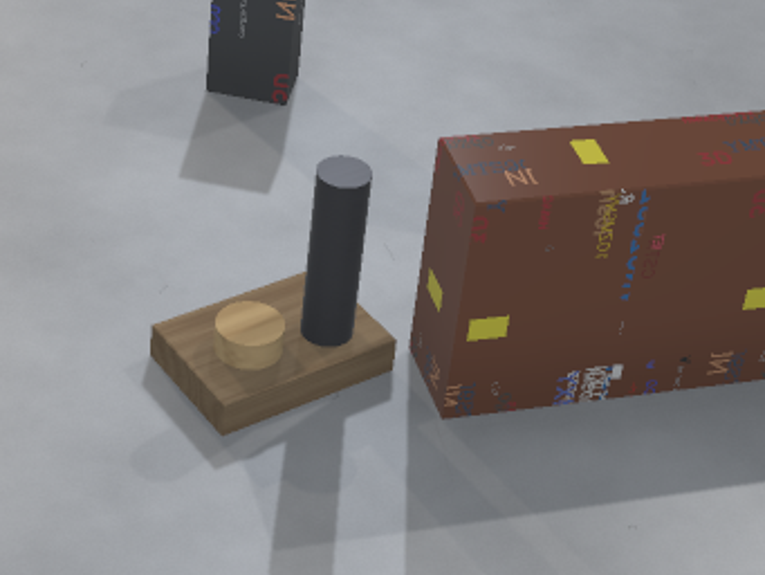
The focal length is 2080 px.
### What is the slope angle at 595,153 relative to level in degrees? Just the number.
0

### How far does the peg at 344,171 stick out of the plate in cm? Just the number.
6.6

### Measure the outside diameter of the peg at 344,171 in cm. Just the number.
1.8

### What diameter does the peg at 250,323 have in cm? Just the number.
2.3

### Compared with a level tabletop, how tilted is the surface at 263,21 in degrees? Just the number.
90

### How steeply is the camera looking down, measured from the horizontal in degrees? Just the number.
38

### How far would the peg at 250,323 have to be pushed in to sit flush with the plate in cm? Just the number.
1.0

